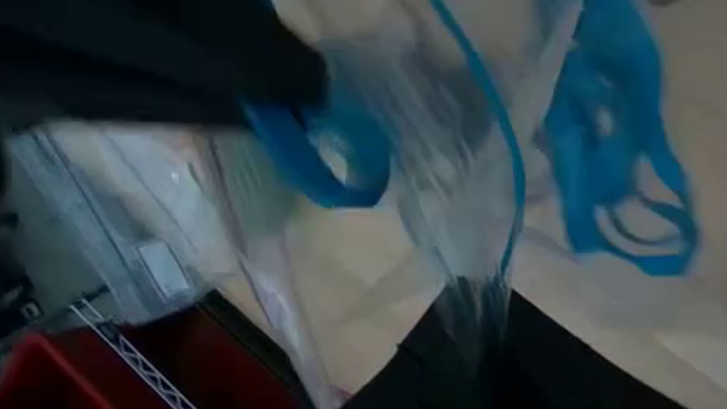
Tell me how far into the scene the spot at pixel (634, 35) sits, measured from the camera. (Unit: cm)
about 24.2 centimetres
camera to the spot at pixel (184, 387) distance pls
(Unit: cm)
about 128.6 centimetres
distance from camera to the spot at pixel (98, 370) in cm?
about 123.5 centimetres
